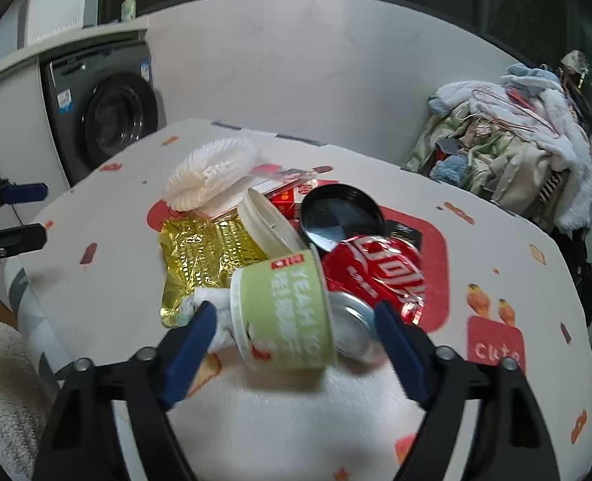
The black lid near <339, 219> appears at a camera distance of 25.7 centimetres.
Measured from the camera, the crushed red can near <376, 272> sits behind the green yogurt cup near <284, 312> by 6.6 centimetres.
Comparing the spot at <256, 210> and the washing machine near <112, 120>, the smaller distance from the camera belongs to the spot at <256, 210>.
